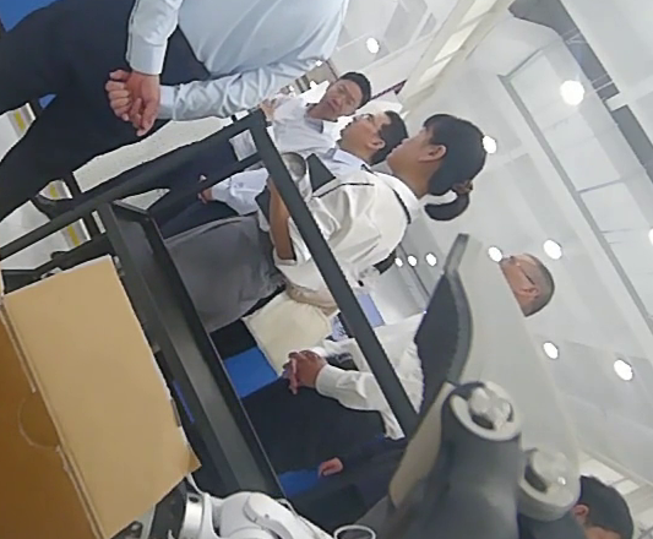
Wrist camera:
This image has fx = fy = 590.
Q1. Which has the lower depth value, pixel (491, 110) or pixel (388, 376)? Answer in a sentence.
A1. The nearer to the camera, of pixel (491, 110) and pixel (388, 376), is pixel (388, 376).

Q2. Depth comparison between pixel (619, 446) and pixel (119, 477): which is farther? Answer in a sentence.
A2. Between pixel (119, 477) and pixel (619, 446), the one that lies farther from the camera is pixel (619, 446).

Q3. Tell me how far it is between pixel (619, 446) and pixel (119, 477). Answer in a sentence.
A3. The Euclidean distance from pixel (619, 446) to pixel (119, 477) measures 7.31m.

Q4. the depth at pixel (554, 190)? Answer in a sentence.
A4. Pixel (554, 190) sits 6.91m from the camera.

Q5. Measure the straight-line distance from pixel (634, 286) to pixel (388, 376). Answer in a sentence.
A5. The actual distance between pixel (634, 286) and pixel (388, 376) is close to 6.35m.

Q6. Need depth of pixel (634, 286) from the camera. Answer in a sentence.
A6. Relative to the camera, pixel (634, 286) sits at a depth of 6.78m.

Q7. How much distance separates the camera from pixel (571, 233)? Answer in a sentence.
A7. Looking through the camera, pixel (571, 233) is about 6.95m away.

